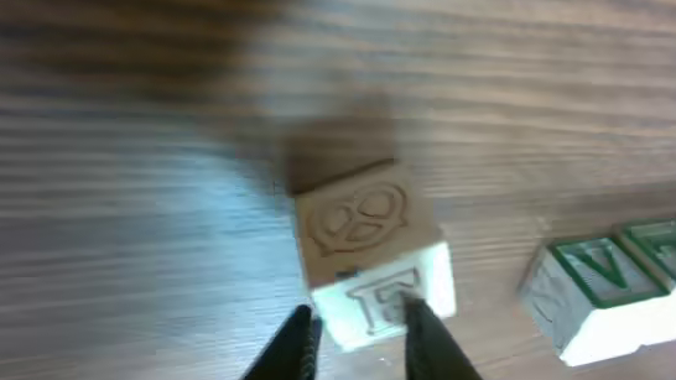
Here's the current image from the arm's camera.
> Identify the one closer to the camera: point (x=310, y=209) or point (x=120, y=359).
Point (x=310, y=209).
> How far from point (x=41, y=73) is point (x=499, y=1), in m?
0.092 metres.
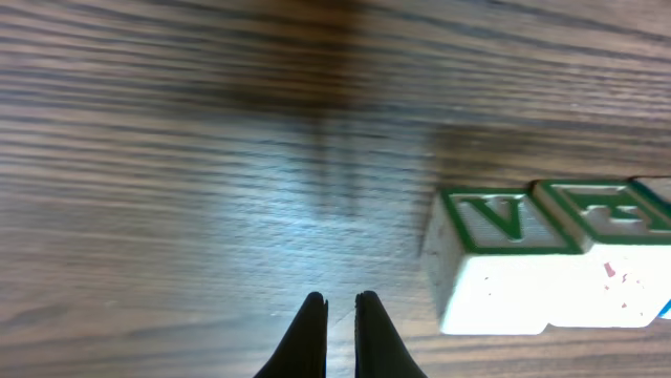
> Identify the one closer to the camera: point (x=68, y=279) or point (x=122, y=15).
Point (x=122, y=15).
> How far from point (x=234, y=79) is point (x=176, y=338), in m?
0.115 metres.
